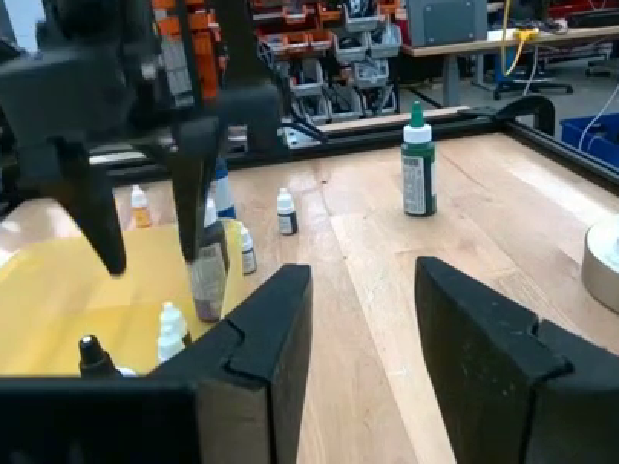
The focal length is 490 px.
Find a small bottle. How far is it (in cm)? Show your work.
Pixel: (417, 133)
Edge pixels: (416, 101), (419, 215)
Span in pixels = √((419 − 416)² + (215 − 101)²) = 114 px
Real span ≈ 12.4 cm
Distance from the camera = focal length × real span / span in pixels = 490 × 12.4 / 114 = 53.3 cm
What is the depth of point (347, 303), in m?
0.395
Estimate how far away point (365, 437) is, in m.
0.275
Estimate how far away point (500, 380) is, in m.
0.068
